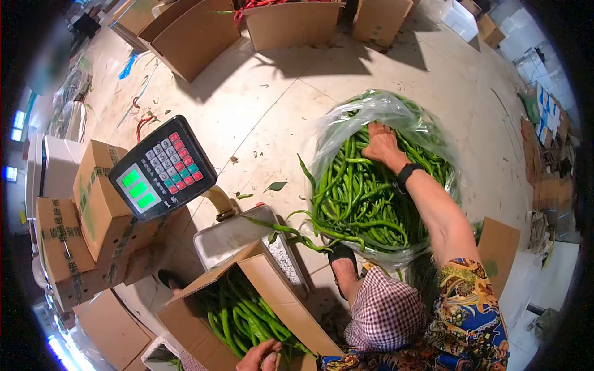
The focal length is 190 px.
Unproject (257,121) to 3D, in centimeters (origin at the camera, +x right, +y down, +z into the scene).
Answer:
(-14.6, -24.4, 65.4)

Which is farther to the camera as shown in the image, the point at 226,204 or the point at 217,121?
the point at 217,121

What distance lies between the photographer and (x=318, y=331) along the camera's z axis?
27.5 centimetres

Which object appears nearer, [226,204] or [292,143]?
[226,204]

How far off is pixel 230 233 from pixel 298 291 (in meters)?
0.28

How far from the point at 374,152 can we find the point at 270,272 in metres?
0.34

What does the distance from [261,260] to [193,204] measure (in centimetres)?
49.8

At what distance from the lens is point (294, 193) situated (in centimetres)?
63.8

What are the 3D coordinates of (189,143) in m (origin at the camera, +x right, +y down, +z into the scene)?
(-0.190, -0.078, 0.287)

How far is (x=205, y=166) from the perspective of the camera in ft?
1.04

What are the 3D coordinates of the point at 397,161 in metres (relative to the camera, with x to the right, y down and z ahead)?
(0.211, -0.057, 0.361)

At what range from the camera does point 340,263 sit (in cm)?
57.5

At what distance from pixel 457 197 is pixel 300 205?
20.37 inches

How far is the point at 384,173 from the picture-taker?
46.9 cm

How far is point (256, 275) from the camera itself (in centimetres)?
30.5

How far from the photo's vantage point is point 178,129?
10.48 inches

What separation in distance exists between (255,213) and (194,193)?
0.23m

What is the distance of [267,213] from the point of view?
1.803 feet

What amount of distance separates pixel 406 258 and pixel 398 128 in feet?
1.35

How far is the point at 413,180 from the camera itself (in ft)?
1.02
